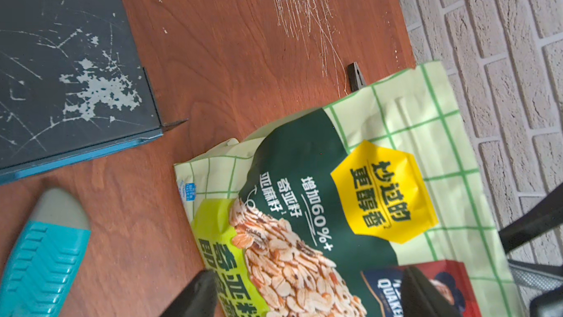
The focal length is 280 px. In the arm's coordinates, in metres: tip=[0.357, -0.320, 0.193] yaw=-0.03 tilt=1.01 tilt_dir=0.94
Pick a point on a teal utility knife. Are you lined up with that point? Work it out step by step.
Teal utility knife: pixel (47, 253)
Where the gripper would land, going straight down: (163, 241)
Offset right in the picture ~ -0.068 m
Offset up in the picture ~ -0.002 m
Picture right, in the arm's axes = (cos(yaw), sin(yaw)) = (cos(-0.03), sin(-0.03)) = (1.000, -0.030)
Picture up, in the arm's axes = (-sin(yaw), cos(yaw)) = (0.030, 1.000)
Move = offset right * picture right + offset up * picture up = -0.068 * (1.000, -0.030) + (-0.002) * (0.030, 1.000) = (-0.068, 0.000) m
Goal = tip + move = (0.357, -0.320) + (-0.068, 0.000) = (0.289, -0.320) m
Length of the move = sqrt((-0.068)**2 + 0.000**2) = 0.068 m
Lined up (within 0.02 m)? 0.068 >= 0.02, so no
